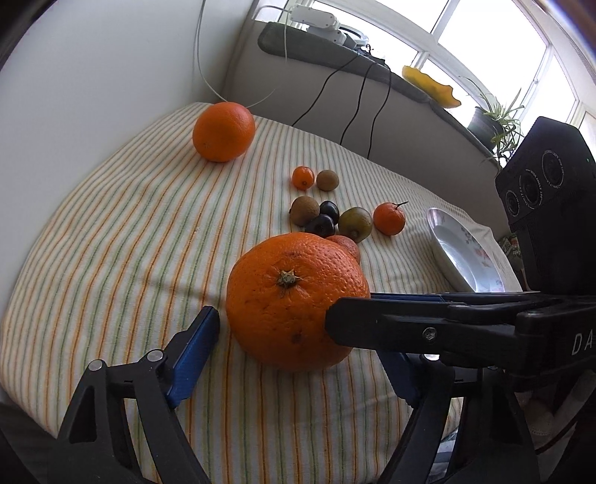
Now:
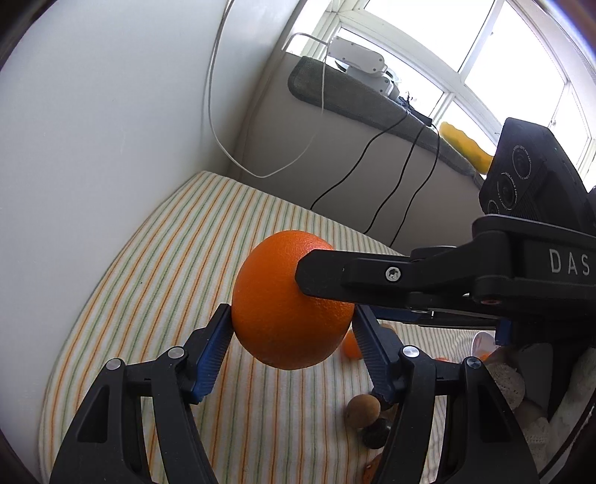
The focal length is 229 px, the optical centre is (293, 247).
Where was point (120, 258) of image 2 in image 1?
[136, 136]
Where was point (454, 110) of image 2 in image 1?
[427, 65]
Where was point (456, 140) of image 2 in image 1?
[412, 77]
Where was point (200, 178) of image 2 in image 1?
[192, 104]
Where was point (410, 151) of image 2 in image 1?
[363, 83]
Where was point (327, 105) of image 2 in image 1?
[290, 55]
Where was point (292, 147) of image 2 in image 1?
[265, 89]
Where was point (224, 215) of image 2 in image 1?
hidden
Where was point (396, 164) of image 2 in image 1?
[352, 94]
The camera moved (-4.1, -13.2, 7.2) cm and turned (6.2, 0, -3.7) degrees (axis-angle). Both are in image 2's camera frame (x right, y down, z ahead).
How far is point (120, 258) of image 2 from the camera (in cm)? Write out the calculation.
Match in image 1: (136, 136)
Lens distortion: too large to triangulate
Depth by eye ≈ 14.7 cm
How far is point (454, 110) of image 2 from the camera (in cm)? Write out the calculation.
Match in image 1: (427, 65)
Lens distortion: too large to triangulate
Depth by eye ≈ 86.1 cm
